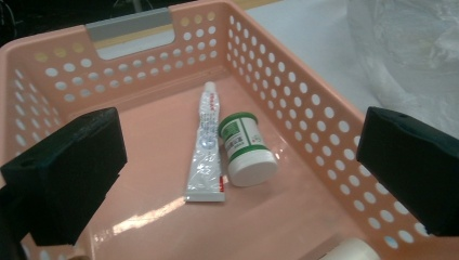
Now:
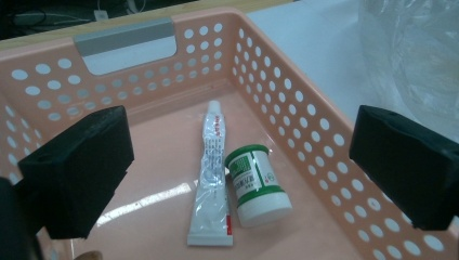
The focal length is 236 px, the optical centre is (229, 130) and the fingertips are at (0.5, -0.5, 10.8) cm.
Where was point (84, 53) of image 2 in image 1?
[95, 39]
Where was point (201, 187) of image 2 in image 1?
[197, 153]
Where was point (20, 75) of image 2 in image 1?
[41, 57]
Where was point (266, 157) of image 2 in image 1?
[255, 123]
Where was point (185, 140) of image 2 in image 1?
[183, 117]
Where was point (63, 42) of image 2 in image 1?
[76, 29]
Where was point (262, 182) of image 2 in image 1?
[249, 141]
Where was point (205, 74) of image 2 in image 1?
[202, 60]
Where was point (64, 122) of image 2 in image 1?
[78, 103]
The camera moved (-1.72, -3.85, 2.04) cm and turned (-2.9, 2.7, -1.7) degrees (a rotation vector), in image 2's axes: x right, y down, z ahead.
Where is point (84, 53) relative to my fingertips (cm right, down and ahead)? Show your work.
In image 1: (95, 39)
Lens distortion: small
Without the rotation = (95, 39) rotated by (2.9, -2.7, 1.7) degrees = (80, 18)
Shift in y = 18 - 53 = -35 px
Pixels from centre = 18 - 130 = -112 px
Depth = (focal length * move down - pixels from centre * move ahead) / shift = (236 * (-3.85) - (-112) * 2.04) / (-35) = (-908.6 - (-228.48)) / (-35) = -680.12 / (-35) = 19.4 cm
Right of the camera = (x - centre x) * depth / focal length = (84 - 229) * 19.4 / 236 = -11.9 cm
Down from the camera = (y - centre y) * depth / focal length = (53 - 130) * 19.4 / 236 = -6.3 cm
From the fingertips = (right, down, depth) - fingertips = (-11.9, -6.3, 19.4) - (0.5, -0.5, 10.8) = (-12.4, -5.8, 8.6) cm
Between the fingers? no
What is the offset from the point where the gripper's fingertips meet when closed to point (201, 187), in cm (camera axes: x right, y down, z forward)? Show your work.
In image 1: (197, 153)
Lens distortion: small
Without the rotation = (197, 153) rotated by (2.9, -2.7, 1.7) degrees = (185, 140)
Shift in y = 140 - 187 = -47 px
Pixels from centre = 140 - 130 = 10 px
Depth = (focal length * move down - pixels from centre * move ahead) / shift = (236 * (-3.85) - 10 * 2.04) / (-47) = (-908.6 - 20.4) / (-47) = -929 / (-47) = 19.8 cm
Right of the camera = (x - centre x) * depth / focal length = (201 - 229) * 19.8 / 236 = -2.3 cm
Down from the camera = (y - centre y) * depth / focal length = (187 - 130) * 19.8 / 236 = 4.8 cm
From the fingertips = (right, down, depth) - fingertips = (-2.3, 4.8, 19.8) - (0.5, -0.5, 10.8) = (-2.8, 5.3, 9.0) cm
Between the fingers? no
